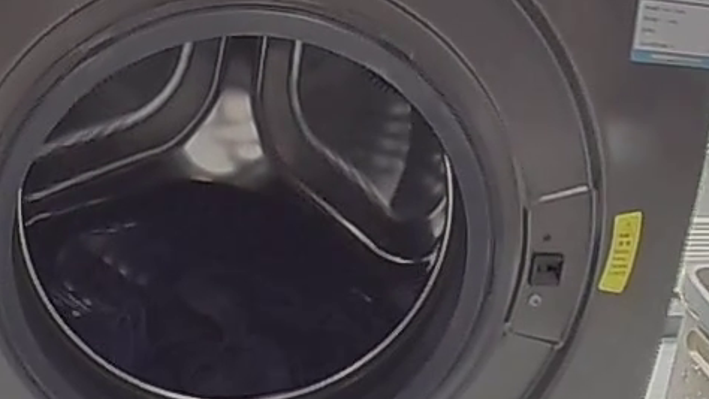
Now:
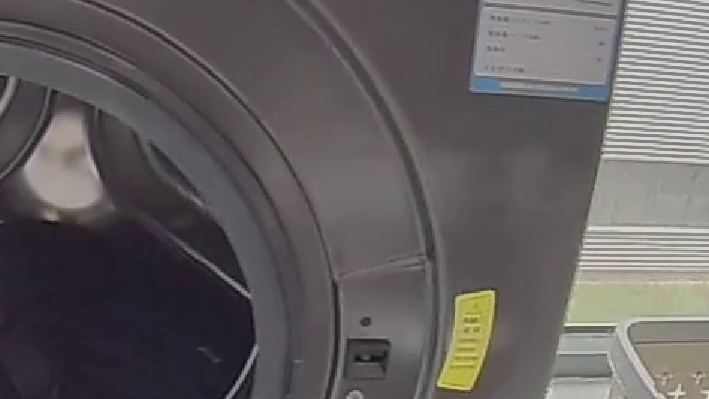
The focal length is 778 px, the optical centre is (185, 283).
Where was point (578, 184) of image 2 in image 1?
[698, 137]
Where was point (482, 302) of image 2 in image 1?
[632, 222]
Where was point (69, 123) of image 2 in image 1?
[237, 98]
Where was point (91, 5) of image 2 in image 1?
out of view
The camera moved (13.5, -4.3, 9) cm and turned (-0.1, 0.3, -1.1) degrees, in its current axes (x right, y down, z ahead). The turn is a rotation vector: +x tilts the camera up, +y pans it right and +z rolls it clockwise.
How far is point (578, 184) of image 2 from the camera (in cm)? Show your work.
Same point in image 1: (698, 137)
Lens distortion: too large to triangulate
Depth by eye: about 32.8 cm
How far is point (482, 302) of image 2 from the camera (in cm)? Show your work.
Same point in image 1: (632, 222)
Lens distortion: too large to triangulate
Depth by eye: about 35.3 cm
